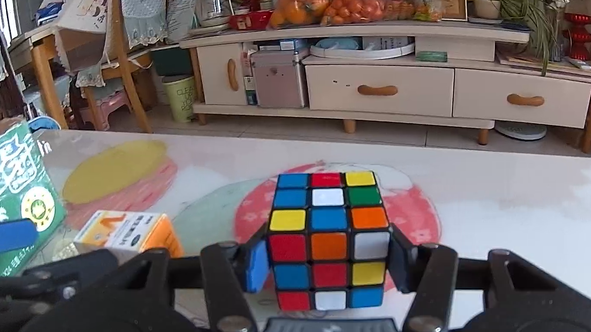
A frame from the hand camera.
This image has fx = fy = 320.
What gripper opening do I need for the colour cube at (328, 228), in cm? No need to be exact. 4 centimetres
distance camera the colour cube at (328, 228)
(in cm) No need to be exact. 11 centimetres
